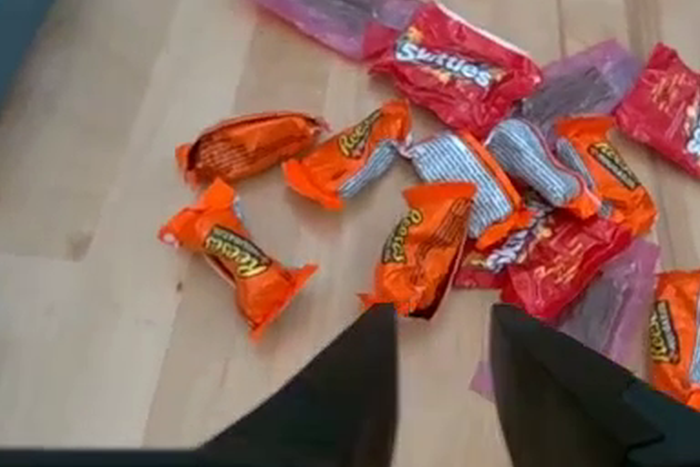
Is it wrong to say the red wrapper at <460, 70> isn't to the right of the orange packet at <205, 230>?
yes
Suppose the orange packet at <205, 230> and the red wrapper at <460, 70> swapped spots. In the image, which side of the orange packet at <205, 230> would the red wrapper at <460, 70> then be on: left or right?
left
